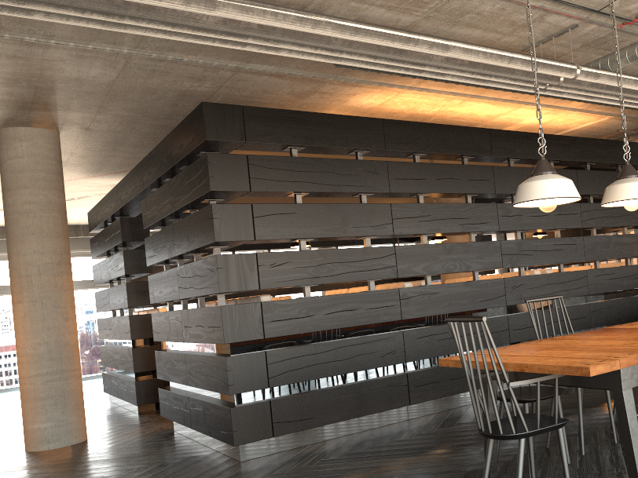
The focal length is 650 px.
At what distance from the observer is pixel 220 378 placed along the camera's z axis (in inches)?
217

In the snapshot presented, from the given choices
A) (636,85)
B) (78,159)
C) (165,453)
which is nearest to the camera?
(636,85)

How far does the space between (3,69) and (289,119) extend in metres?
2.00

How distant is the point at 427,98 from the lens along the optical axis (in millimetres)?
6743

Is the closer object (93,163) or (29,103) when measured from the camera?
(29,103)

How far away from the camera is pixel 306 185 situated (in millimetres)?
5753

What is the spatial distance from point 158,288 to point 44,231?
1187 mm

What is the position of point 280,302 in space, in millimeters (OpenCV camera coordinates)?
(-278, 508, 5552)

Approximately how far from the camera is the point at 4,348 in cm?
1497

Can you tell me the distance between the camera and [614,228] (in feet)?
24.8

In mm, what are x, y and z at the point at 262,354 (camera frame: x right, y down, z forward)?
(-407, 900, 5454)

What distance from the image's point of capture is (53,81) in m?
6.17

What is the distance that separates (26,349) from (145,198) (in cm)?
178

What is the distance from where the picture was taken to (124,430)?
779 centimetres

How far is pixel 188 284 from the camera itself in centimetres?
621

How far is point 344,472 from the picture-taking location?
4.51 meters

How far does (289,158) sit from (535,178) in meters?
2.91

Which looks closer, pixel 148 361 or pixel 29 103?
pixel 29 103

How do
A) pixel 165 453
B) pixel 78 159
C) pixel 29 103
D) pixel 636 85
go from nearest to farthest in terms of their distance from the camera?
pixel 636 85
pixel 165 453
pixel 29 103
pixel 78 159

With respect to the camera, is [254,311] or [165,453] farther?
[165,453]

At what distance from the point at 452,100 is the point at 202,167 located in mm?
2672

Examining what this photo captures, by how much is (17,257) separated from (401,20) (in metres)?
4.58

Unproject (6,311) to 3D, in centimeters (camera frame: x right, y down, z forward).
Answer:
(-566, 143, 1506)
